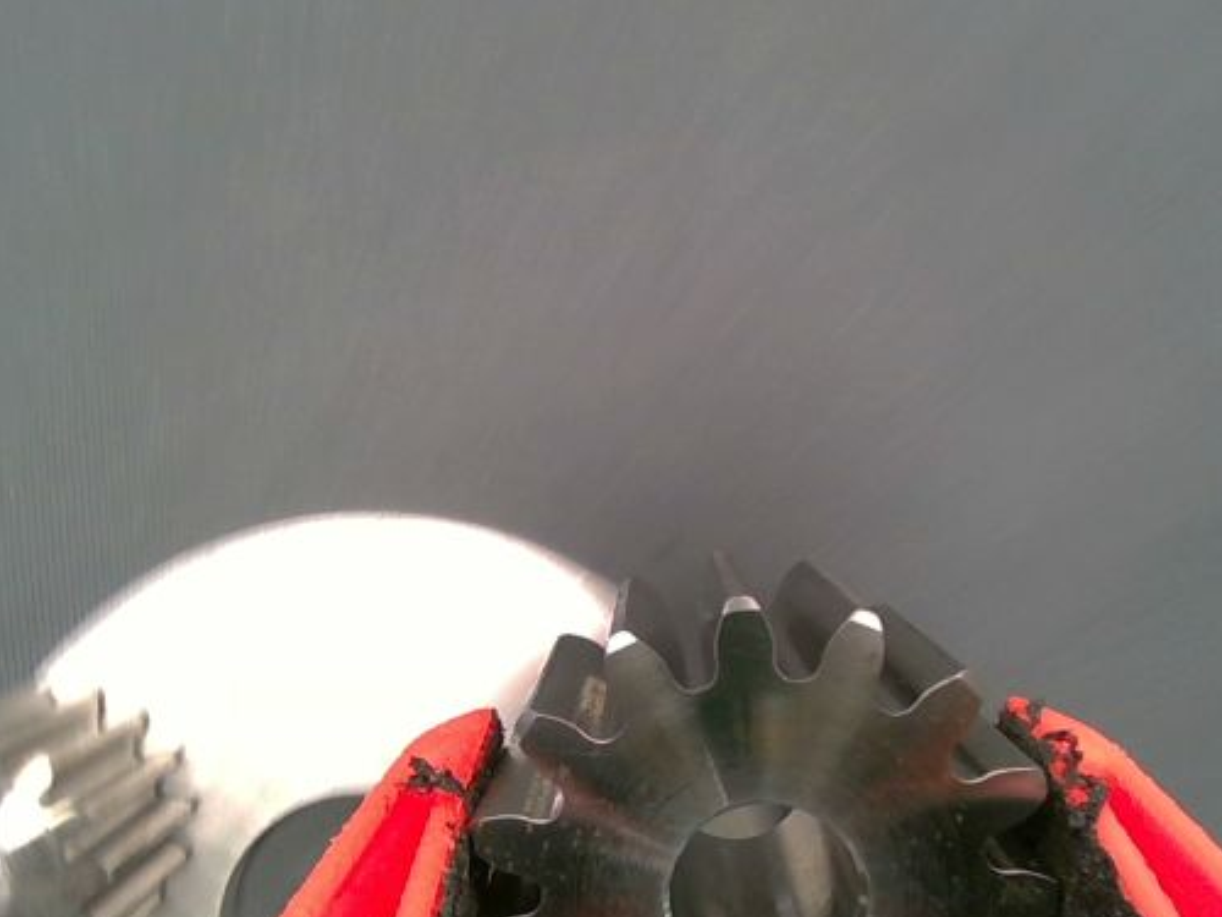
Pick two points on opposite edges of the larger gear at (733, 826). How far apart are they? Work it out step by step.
Actual size ≈ 4.4 cm
Edges: (477, 826), (1013, 826)
Size in the image = 1013 - 477 = 536 px
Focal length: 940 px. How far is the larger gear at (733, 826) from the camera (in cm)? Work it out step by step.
Depth = focal length · actual size / size in the image = 940 · 4.4 / 536 = 7.7 cm
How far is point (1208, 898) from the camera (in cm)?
6.7
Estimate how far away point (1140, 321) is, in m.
0.167
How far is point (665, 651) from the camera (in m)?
0.078
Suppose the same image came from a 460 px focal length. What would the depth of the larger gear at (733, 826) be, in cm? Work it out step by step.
Depth = focal length · actual size / size in the image = 460 · 4.4 / 536 = 3.8 cm
